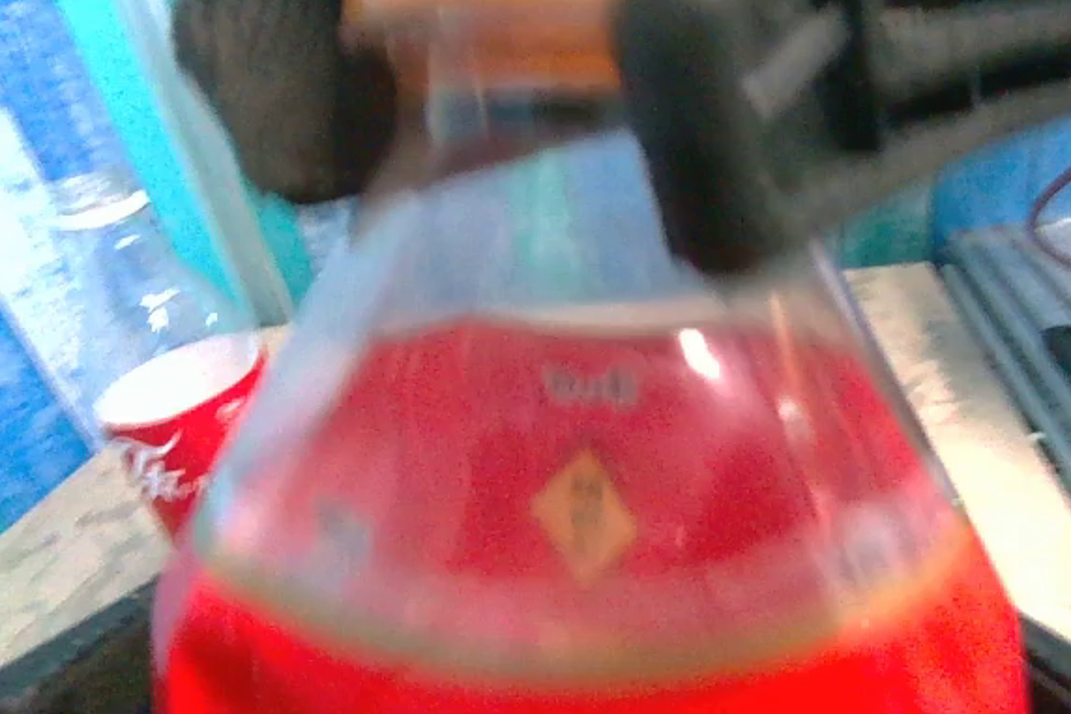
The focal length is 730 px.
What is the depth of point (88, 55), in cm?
68.7
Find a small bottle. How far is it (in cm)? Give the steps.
Position in the image: (171, 360)
Edge pixels: (80, 384), (212, 289)
Size in pixels = sqrt((212 - 80)^2 + (384 - 289)^2) = 163 px
True size ≈ 6.3 cm
Distance from the camera = focal length * true size / size in pixels = 730 * 6.3 / 163 = 28.2 cm
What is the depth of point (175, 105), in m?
0.759
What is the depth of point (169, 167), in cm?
76.8
